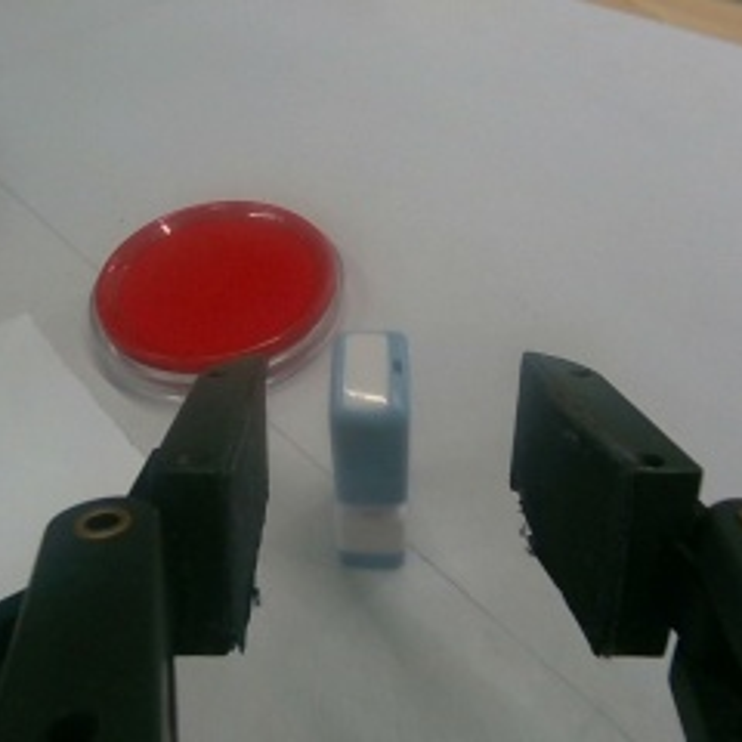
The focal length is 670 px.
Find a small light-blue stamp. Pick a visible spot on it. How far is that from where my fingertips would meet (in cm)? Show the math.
Where the fingertips would meet: pixel (385, 409), depth ≈ 11.2 cm
Small light-blue stamp: pixel (369, 446), depth ≈ 12.5 cm
Ahead = object depth − fingertip depth = 12.5 − 11.2 = 1.3 cm
Right of the fingertips ≈ -0.2 cm
Down from the fingertips ≈ 0.8 cm
Total distance = √(ahead² + right² + down²) = √(1.3² + (-0.2)² + 0.8²) = 1.5 cm
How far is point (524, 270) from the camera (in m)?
0.227
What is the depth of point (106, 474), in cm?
18.5
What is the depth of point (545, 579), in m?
0.158
